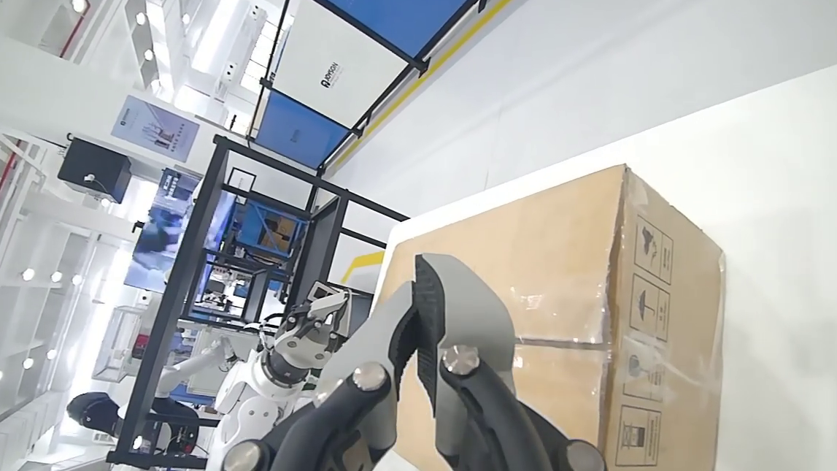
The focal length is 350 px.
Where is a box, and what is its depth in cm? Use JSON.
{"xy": [611, 287], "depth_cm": 21.1}
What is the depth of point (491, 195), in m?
0.618
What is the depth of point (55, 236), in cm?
391.1
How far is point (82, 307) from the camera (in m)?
4.095
